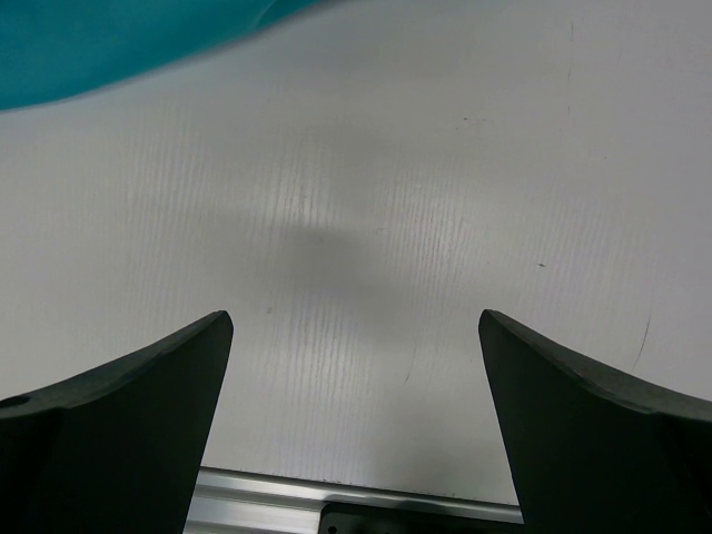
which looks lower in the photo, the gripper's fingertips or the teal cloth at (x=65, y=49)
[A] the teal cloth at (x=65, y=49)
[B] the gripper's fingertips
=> [B] the gripper's fingertips
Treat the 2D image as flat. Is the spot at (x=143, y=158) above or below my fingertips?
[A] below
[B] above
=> [B] above
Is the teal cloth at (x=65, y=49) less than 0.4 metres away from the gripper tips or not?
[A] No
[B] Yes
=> [B] Yes
